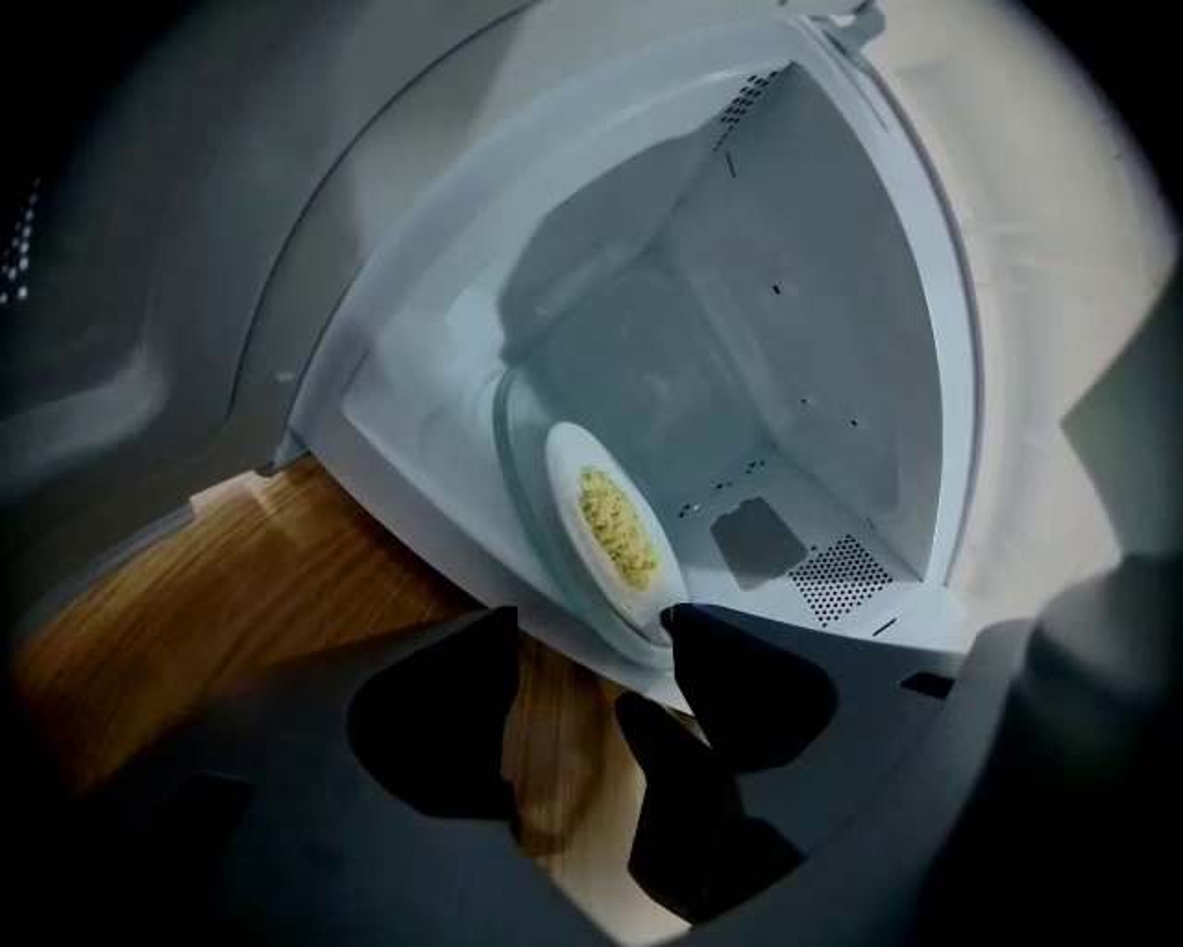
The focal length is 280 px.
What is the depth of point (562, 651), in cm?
13.2
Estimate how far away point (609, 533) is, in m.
0.158
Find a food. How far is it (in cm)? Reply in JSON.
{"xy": [605, 504], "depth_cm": 17.2}
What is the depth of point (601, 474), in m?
0.191
